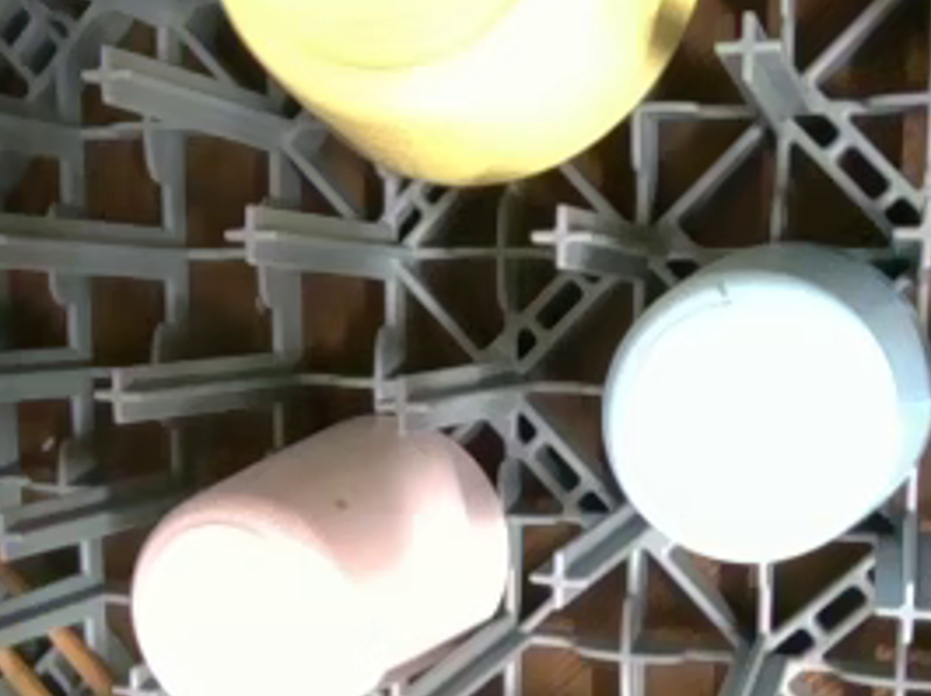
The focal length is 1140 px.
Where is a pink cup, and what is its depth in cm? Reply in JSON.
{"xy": [327, 561], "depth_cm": 25.2}
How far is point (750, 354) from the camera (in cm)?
21.5
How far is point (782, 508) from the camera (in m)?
0.220
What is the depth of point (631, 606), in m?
0.329
